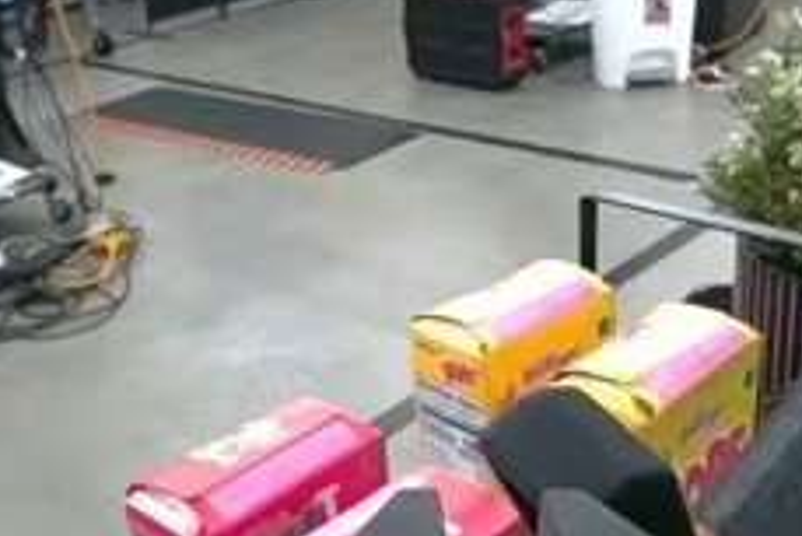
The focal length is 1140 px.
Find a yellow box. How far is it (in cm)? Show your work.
Position in the image: (499, 341)
Endpoints: (421, 423), (571, 266)
Span in the image = √((571 - 421)² + (423 - 266)²) = 217 px
Actual span ≈ 8.4 cm
Depth = focal length · actual span / span in the image = 1140 · 8.4 / 217 = 44.1 cm
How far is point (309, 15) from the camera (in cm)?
557.7
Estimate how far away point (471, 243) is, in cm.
301.5
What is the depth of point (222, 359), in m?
2.563
